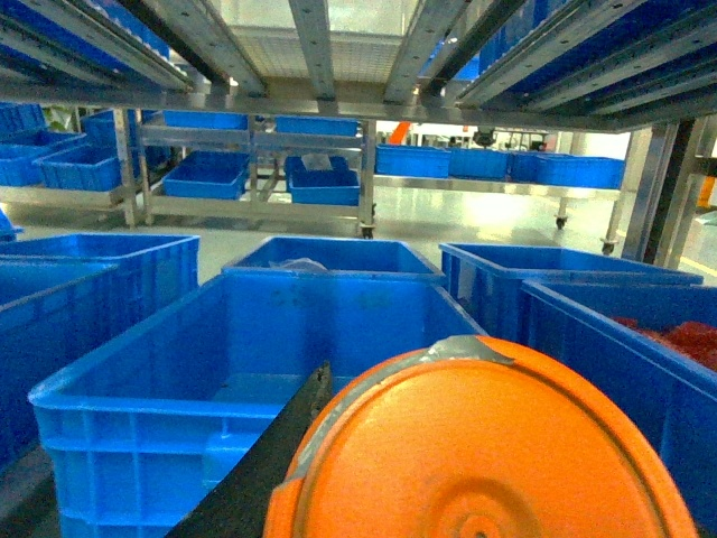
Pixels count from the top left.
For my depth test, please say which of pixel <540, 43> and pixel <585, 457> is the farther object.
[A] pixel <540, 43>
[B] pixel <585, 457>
A
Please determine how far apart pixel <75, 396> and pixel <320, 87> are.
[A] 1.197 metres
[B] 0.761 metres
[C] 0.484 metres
B
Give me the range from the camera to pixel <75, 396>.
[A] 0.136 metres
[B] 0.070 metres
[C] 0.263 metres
C
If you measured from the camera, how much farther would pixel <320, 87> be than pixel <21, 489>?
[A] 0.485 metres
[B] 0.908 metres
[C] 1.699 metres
A
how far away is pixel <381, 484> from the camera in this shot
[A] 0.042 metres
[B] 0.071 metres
B
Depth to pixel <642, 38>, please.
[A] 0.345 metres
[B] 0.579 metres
B
